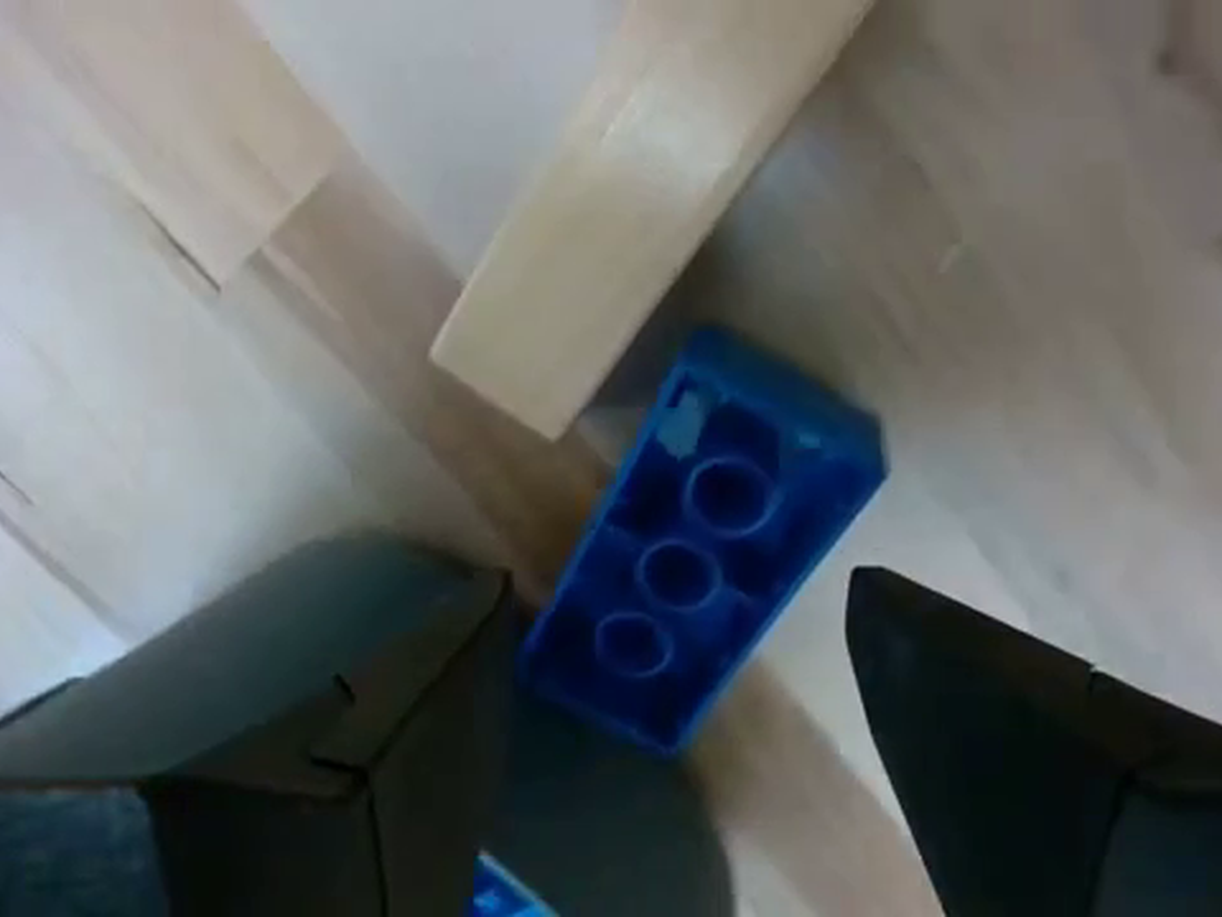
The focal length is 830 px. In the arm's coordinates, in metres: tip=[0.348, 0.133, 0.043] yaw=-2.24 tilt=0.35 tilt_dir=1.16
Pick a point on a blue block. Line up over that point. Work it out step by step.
Blue block: at (703, 541)
Where the gripper would land: (705, 554)
Error right in the image ≈ 0.000 m
Error up in the image ≈ 0.002 m
Image right, in the arm's axes = (cos(yaw), sin(yaw)) = (cos(-2.24), sin(-2.24)) = (-0.620, -0.784)
Image up, in the arm's axes = (-sin(yaw), cos(yaw)) = (0.784, -0.620)
Move = error right · image right + error up · image up = 0.000 · (-0.620, -0.784) + 0.002 · (0.784, -0.620) = (0.002, -0.001) m
Goal = tip + move = (0.348, 0.133) + (0.002, -0.001) = (0.350, 0.132) m
Distance to move = √(0.002² + (-0.001)²) = 0.002 m
Lined up to begin with (within 0.02 m)? 0.002 < 0.02, so yes
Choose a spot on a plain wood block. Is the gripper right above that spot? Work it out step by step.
Plain wood block: at (635, 197)
Where the gripper would land: (705, 554)
Error right in the image ≈ -0.013 m
Error up in the image ≈ 0.050 m
Image right, in the arm's axes = (cos(yaw), sin(yaw)) = (cos(-2.24), sin(-2.24)) = (-0.620, -0.784)
Image up, in the arm's axes = (-sin(yaw), cos(yaw)) = (0.784, -0.620)
Move = error right · image right + error up · image up = -0.013 · (-0.620, -0.784) + 0.050 · (0.784, -0.620) = (0.047, -0.021) m
Goal = tip + move = (0.348, 0.133) + (0.047, -0.021) = (0.395, 0.112) m
Distance to move = √(0.047² + (-0.021)²) = 0.051 m
Lined up (within 0.02 m)? 0.051 ≥ 0.02, so no
